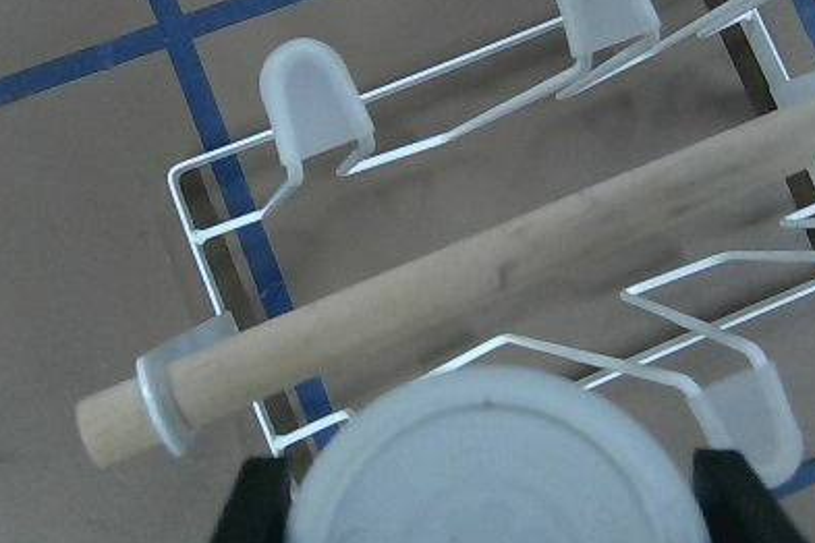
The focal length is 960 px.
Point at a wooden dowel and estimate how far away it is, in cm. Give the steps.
Location: (351, 326)
Endpoints: (617, 176), (642, 235)
Size in pixels = sqrt((642 - 617)^2 + (235 - 176)^2) = 64 px
True size ≈ 1.3 cm
Depth = focal length * true size / size in pixels = 960 * 1.3 / 64 = 19.5 cm
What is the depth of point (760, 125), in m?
0.194
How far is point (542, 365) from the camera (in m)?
0.355
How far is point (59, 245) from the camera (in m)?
0.350
